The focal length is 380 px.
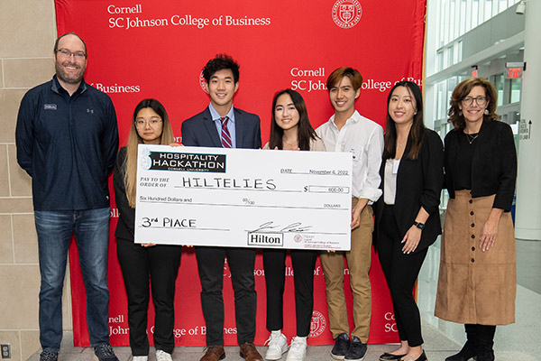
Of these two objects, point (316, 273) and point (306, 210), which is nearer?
point (306, 210)

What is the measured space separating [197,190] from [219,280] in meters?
0.58

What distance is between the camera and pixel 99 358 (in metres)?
2.42

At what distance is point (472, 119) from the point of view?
7.23 ft

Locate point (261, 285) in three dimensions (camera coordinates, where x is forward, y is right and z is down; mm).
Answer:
(2771, -69, 767)

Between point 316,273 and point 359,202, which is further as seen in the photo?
point 316,273

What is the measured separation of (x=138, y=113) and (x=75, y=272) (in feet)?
4.33

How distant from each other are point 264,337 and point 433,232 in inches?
56.4

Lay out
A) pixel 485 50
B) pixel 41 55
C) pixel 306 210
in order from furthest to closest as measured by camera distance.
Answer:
pixel 485 50 → pixel 41 55 → pixel 306 210

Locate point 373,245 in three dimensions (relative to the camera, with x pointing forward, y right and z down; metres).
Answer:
(2.49, 0.68, 0.43)

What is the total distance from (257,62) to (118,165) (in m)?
1.17

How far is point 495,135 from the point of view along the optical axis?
7.20 ft

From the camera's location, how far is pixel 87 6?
2617mm

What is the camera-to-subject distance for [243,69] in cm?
268

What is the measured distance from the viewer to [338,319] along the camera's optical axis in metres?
2.50

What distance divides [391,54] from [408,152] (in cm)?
85

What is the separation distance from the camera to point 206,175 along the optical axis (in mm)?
2242

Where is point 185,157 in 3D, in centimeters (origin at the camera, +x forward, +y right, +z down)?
(222, -50, -13)

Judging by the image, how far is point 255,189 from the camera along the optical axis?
225 centimetres

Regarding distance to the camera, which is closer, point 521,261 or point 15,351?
point 15,351

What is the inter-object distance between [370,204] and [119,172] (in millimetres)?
1533

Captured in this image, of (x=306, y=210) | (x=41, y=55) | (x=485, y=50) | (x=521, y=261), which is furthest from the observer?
(x=485, y=50)

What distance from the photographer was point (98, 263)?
2385 mm
